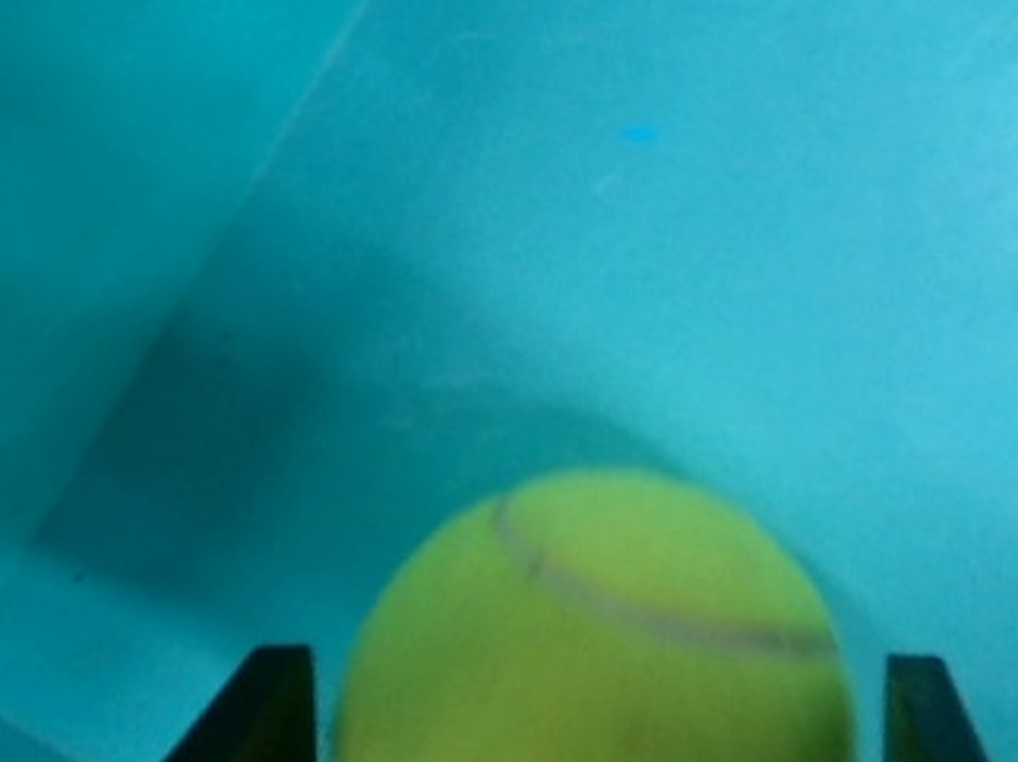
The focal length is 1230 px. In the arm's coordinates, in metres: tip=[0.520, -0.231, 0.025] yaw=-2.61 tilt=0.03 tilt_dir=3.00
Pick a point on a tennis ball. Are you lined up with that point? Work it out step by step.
Tennis ball: pixel (599, 719)
Spot straight below the gripper: (606, 703)
Gap right in the picture ≈ -0.001 m
Gap up in the picture ≈ 0.006 m
Picture right, in the arm's axes = (cos(yaw), sin(yaw)) = (cos(-2.61), sin(-2.61)) = (-0.862, -0.507)
Picture up, in the arm's axes = (-sin(yaw), cos(yaw)) = (0.507, -0.862)
Move = gap right · picture right + gap up · picture up = -0.001 · (-0.862, -0.507) + 0.006 · (0.507, -0.862) = (0.004, -0.005) m
Target = tip + move = (0.520, -0.231) + (0.004, -0.005) = (0.524, -0.236) m
Length of the move = √(0.004² + (-0.005)²) = 0.006 m
Lined up (within 0.02 m)? 0.006 < 0.02, so yes
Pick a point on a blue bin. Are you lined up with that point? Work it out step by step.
Blue bin: pixel (978, 33)
Spot straight below the gripper: (606, 703)
Gap right in the picture ≈ 0.054 m
Gap up in the picture ≈ 0.089 m
Picture right, in the arm's axes = (cos(yaw), sin(yaw)) = (cos(-2.61), sin(-2.61)) = (-0.862, -0.507)
Picture up, in the arm's axes = (-sin(yaw), cos(yaw)) = (0.507, -0.862)
Move = gap right · picture right + gap up · picture up = 0.054 · (-0.862, -0.507) + 0.089 · (0.507, -0.862) = (-0.001, -0.104) m
Target = tip + move = (0.520, -0.231) + (-0.001, -0.104) = (0.519, -0.335) m
Length of the move = √((-0.001)² + (-0.104)²) = 0.104 m
Lined up (within 0.02 m)? 0.104 ≥ 0.02, so no
